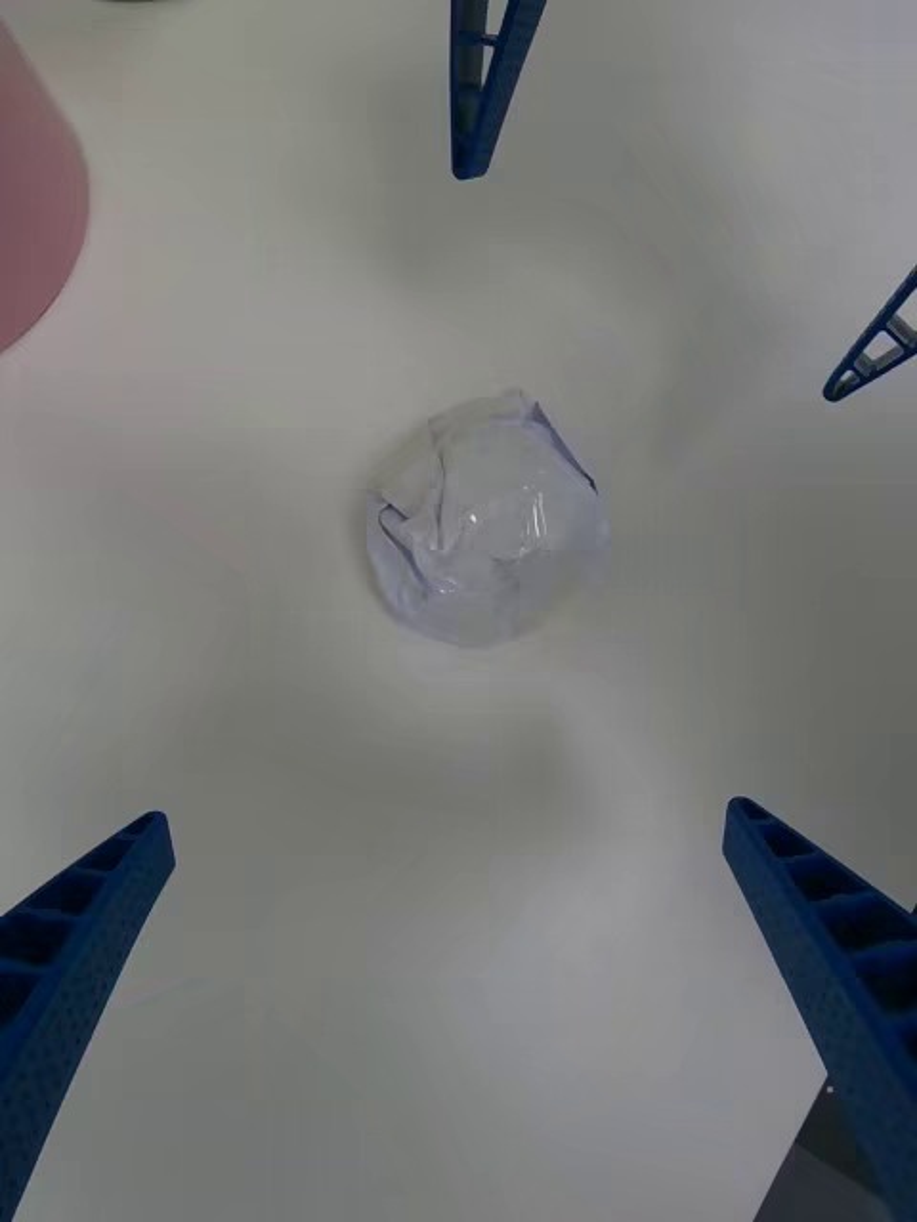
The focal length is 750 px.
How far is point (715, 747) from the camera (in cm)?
26.6
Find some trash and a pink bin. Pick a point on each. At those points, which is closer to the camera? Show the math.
Trash: at (482, 520), depth ≈ 21.2 cm
Pink bin: at (42, 176), depth ≈ 26.6 cm
Depths: 21.2 < 26.6
Closer: trash
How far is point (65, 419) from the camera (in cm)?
28.8
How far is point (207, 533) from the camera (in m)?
0.28
